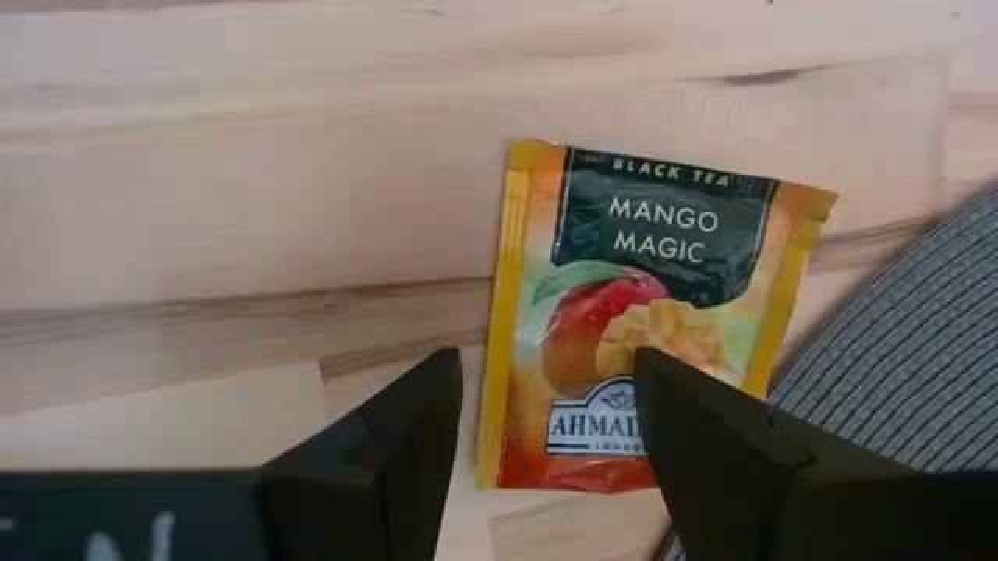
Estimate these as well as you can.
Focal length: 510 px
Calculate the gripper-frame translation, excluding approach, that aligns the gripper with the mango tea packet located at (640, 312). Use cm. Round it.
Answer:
right: 2 centimetres / up: 1 centimetre
